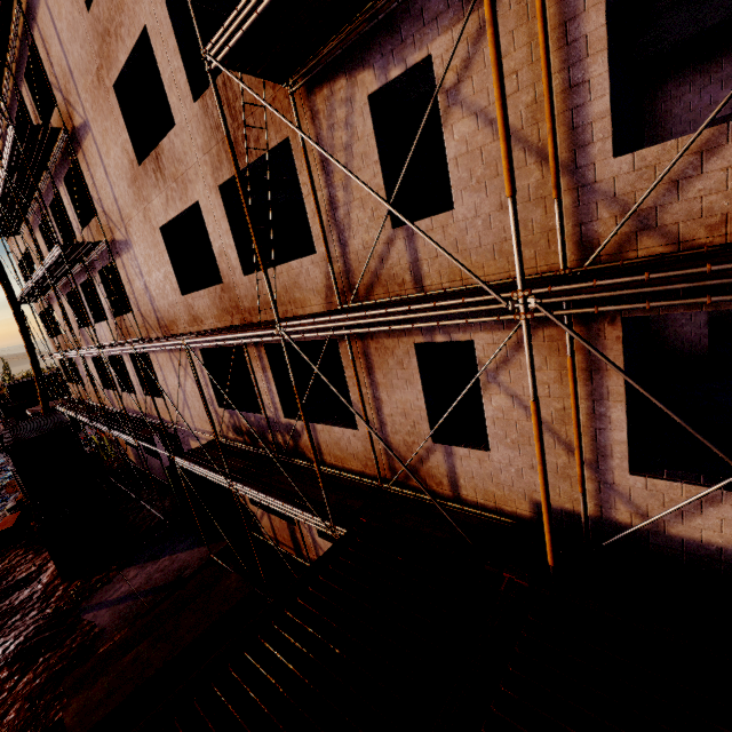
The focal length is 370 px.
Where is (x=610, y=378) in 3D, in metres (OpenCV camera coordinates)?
(3.19, 0.16, 4.79)

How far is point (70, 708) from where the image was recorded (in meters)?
8.07

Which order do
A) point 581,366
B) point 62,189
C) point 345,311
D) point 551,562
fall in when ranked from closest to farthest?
point 551,562 → point 581,366 → point 345,311 → point 62,189

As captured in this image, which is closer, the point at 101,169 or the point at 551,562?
the point at 551,562

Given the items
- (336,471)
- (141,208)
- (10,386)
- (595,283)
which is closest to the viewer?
(595,283)

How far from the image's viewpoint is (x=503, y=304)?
143 inches

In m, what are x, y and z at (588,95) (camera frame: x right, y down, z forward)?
(2.46, -2.99, 4.05)

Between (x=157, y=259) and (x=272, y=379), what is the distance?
6481mm

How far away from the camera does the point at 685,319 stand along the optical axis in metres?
10.3

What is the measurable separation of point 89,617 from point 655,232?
1784 cm

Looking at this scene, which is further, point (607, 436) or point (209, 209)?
point (209, 209)

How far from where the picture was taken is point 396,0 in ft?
15.7

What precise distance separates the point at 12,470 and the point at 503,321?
29041 mm

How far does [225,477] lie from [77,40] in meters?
14.0

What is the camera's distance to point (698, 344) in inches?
404

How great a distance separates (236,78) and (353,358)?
15.6ft

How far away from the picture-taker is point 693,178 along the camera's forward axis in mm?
3732

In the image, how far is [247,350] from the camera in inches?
397

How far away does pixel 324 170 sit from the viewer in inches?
265

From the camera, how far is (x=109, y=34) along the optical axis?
9961mm

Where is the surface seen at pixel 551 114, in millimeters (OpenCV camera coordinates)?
(2083, -2813, 4102)

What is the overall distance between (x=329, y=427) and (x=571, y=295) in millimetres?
6831

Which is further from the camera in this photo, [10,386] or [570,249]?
[10,386]
